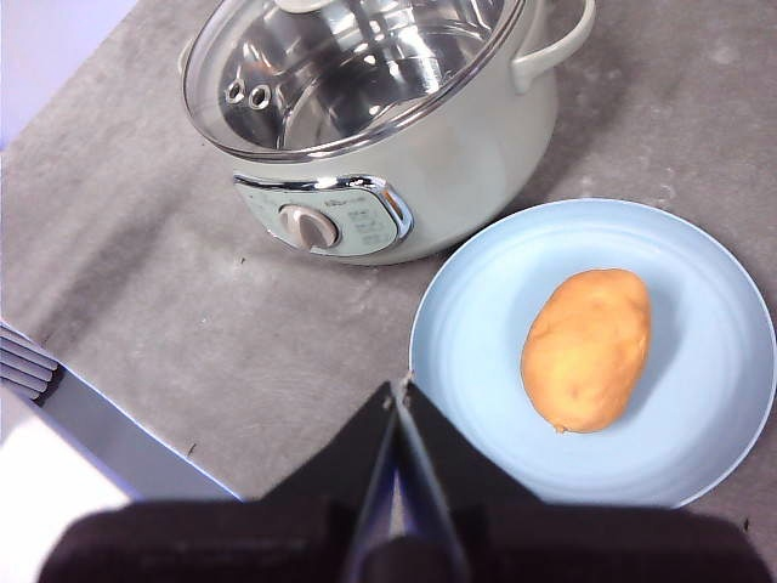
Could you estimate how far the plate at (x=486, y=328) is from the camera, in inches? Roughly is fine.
14
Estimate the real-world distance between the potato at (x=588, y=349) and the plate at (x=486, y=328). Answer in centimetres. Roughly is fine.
9
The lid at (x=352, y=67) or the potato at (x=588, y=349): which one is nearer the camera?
potato
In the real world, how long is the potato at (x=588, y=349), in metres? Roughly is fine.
0.09
